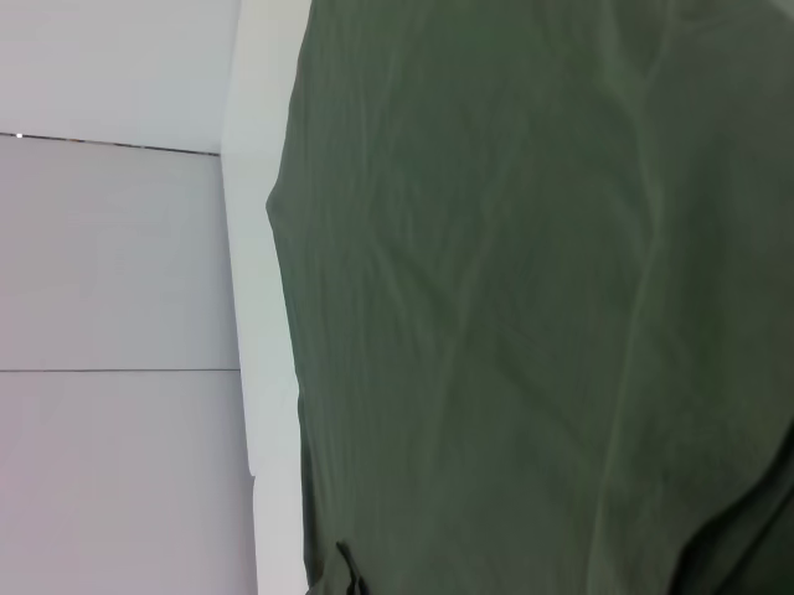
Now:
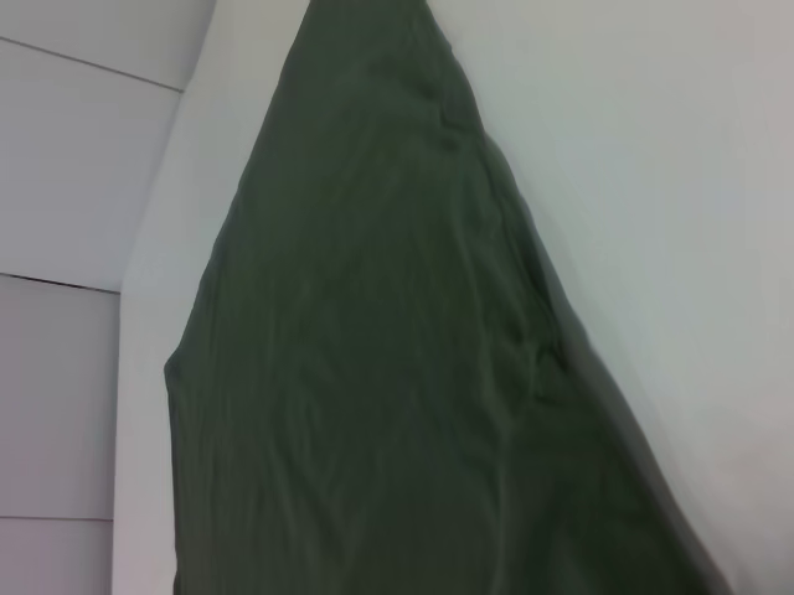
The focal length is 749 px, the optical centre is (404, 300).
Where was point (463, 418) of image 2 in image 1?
[582, 117]
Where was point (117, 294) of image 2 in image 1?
[217, 155]
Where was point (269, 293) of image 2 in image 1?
[357, 85]
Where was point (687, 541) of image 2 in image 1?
out of view
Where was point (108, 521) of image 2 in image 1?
[236, 370]
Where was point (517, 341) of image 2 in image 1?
out of view
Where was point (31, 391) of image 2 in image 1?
[149, 253]
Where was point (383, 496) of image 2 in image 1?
[494, 243]
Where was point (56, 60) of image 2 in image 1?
out of view
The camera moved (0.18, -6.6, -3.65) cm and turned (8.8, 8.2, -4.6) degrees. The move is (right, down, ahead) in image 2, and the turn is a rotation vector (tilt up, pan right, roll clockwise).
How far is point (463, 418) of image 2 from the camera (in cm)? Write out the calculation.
In image 1: (582, 117)
Lens distortion: small
Corrected for the turn = (582, 117) rotated by (-8.8, -8.2, 4.6) degrees = (478, 248)
Disparity in y = 248 - 418 = -170 px
Pixels from centre = 248 - 300 = -52 px
Depth = (focal length * move down - pixels from centre * move ahead) / disparity = (749 * (-6.6) - (-52) * (-3.65)) / (-170) = (-4943.4 - 189.8) / (-170) = -5133.2 / (-170) = 30.2 cm
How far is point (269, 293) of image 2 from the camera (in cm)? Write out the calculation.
In image 1: (357, 85)
Lens distortion: small
Corrected for the turn = (357, 85) rotated by (-8.8, -8.2, 4.6) degrees = (264, 195)
Disparity in y = 195 - 293 = -98 px
Pixels from centre = 195 - 300 = -105 px
Depth = (focal length * move down - pixels from centre * move ahead) / disparity = (749 * (-6.6) - (-105) * (-3.65)) / (-98) = (-4943.4 - 383.25) / (-98) = -5326.65 / (-98) = 54.4 cm
